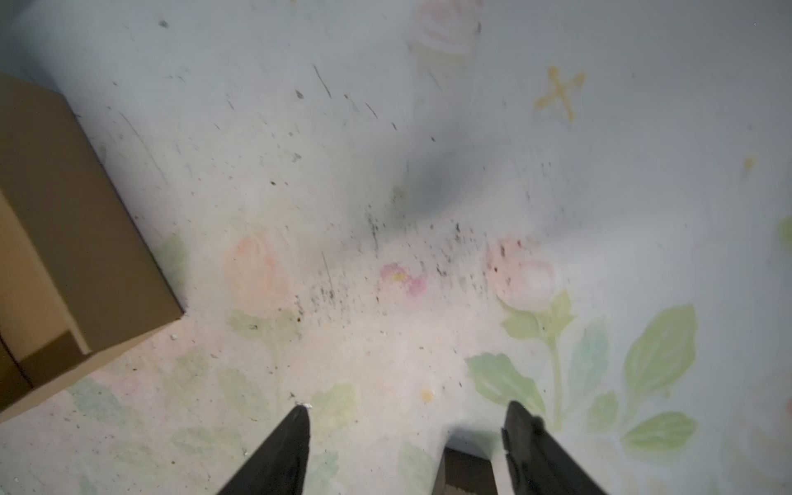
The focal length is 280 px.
left or right of the gripper, the box at pixel (86,298)? -> left
vertical gripper-frame offset to the box at pixel (86,298)? -> 3 millimeters up
What's the forward offset of the box at pixel (86,298) from the fingertips along the tool axis? -> 61 millimeters
